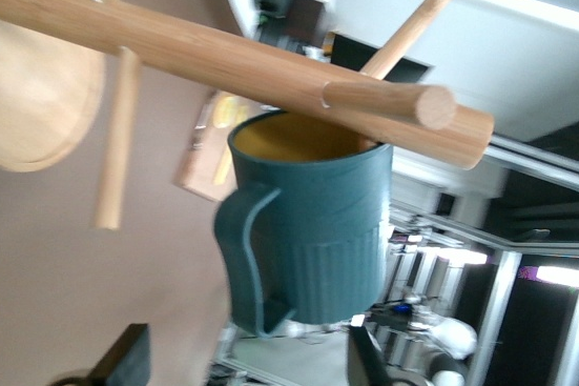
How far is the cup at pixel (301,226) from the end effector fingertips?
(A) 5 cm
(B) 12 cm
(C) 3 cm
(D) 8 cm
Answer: (A) 5 cm
